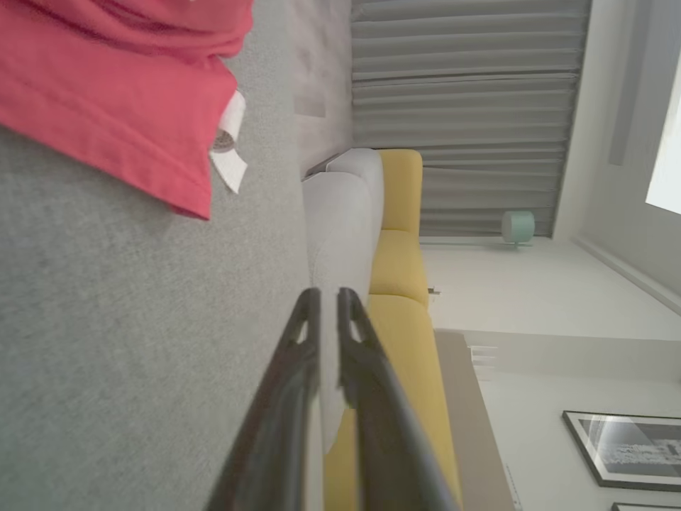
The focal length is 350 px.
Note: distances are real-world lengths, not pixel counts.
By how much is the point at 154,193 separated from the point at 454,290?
2564 mm

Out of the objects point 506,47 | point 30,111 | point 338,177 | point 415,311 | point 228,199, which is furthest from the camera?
point 506,47

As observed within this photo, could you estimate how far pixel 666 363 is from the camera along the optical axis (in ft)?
6.29

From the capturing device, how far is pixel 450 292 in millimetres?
2521

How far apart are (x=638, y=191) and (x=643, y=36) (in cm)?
122.7

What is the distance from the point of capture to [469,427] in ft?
4.43

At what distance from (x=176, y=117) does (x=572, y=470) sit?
76.49 inches

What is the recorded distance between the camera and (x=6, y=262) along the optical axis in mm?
91

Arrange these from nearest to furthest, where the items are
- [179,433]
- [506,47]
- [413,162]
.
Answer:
[179,433] → [413,162] → [506,47]

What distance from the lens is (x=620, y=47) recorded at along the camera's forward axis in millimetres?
2997

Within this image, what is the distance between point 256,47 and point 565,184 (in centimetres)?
392.7

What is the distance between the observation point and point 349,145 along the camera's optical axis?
3287 mm

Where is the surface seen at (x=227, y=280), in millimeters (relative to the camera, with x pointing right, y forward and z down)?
(-68, 205, 15)

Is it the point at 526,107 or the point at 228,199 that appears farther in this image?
the point at 526,107

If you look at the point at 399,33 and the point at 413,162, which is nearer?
the point at 413,162

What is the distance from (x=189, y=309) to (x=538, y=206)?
403.0 cm

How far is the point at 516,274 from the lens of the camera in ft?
9.17

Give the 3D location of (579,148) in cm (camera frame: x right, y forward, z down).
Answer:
(223.1, 330.7, -99.5)

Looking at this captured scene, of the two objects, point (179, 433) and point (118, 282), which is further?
point (179, 433)

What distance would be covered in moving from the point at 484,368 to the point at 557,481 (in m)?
0.70

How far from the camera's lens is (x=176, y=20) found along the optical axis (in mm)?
123

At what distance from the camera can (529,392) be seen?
75.10 inches

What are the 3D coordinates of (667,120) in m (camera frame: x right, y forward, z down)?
(2.296, 2.457, -0.952)
